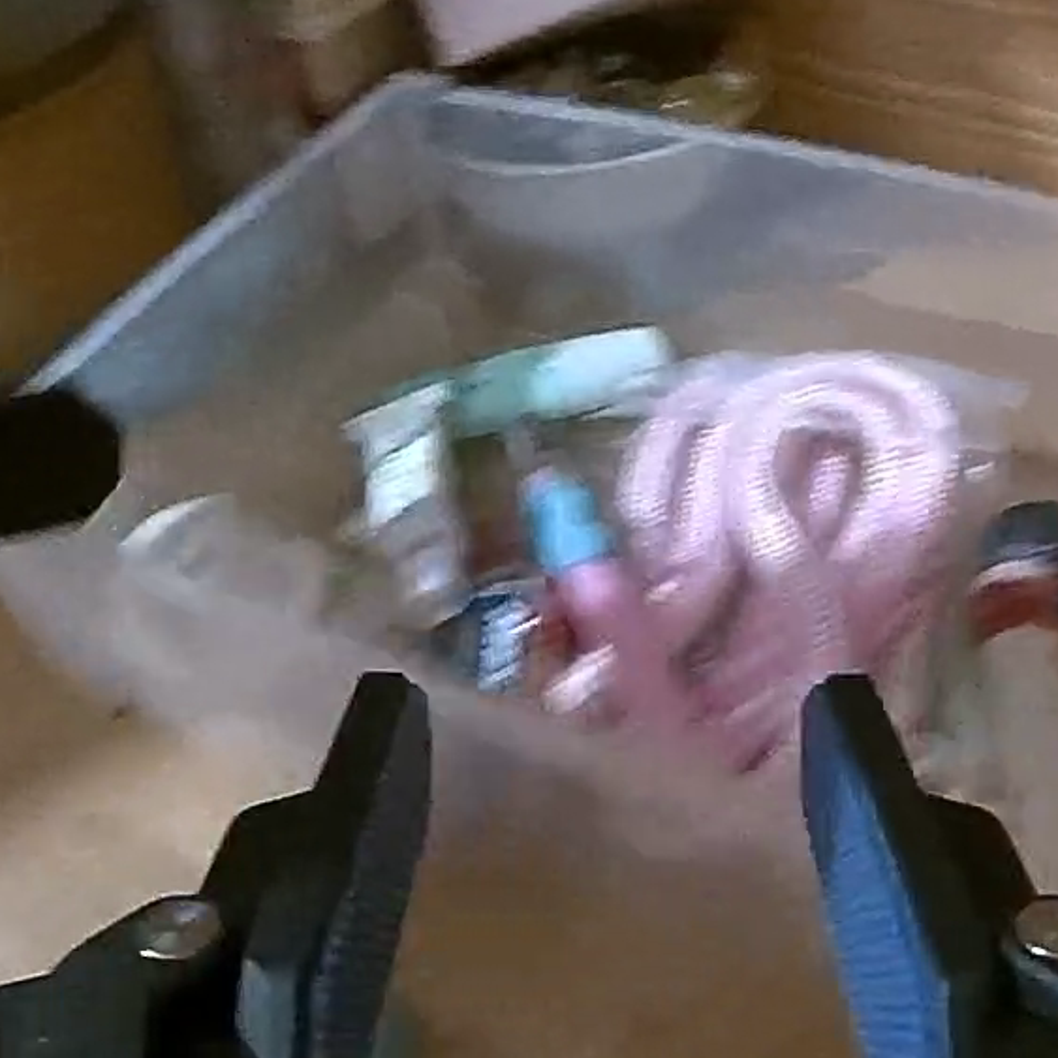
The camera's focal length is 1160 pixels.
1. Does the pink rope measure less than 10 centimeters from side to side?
Yes.
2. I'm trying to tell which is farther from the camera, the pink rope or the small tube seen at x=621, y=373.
As for the pink rope and the small tube seen at x=621, y=373, the farther away is the small tube.
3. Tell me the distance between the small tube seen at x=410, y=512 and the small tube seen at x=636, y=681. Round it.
The real-world distance between the small tube seen at x=410, y=512 and the small tube seen at x=636, y=681 is approximately 6 centimeters.
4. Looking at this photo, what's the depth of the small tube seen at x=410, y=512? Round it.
The z-distance from the camera to the small tube seen at x=410, y=512 is 24 centimeters.
